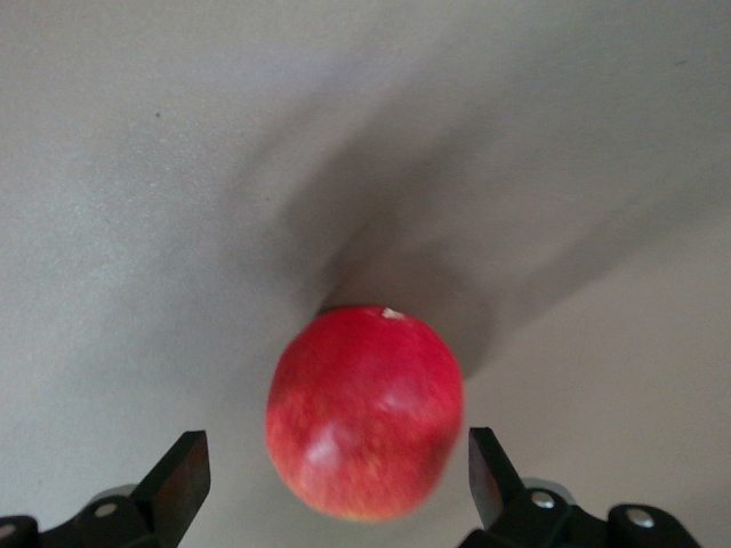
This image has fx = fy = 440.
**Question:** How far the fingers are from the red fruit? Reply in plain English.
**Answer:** The Euclidean distance from the gripper fingertips to the red fruit is 34 mm.

